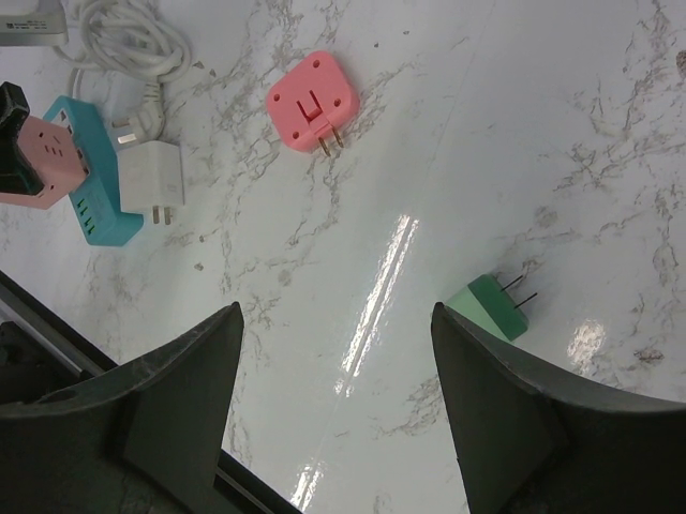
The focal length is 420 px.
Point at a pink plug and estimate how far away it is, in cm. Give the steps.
Location: (313, 104)
Opposite edges: (290, 71), (340, 146)
Size in the image = √((340 - 290)² + (146 - 71)²) = 90 px
Real size ≈ 7.0 cm
Distance from the camera = focal length · real size / size in the image = 420 · 7.0 / 90 = 32.7 cm
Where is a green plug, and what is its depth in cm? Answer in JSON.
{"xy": [492, 304], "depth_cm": 24.5}
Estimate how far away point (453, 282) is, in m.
0.280
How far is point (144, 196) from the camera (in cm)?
36.5
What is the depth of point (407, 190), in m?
0.294
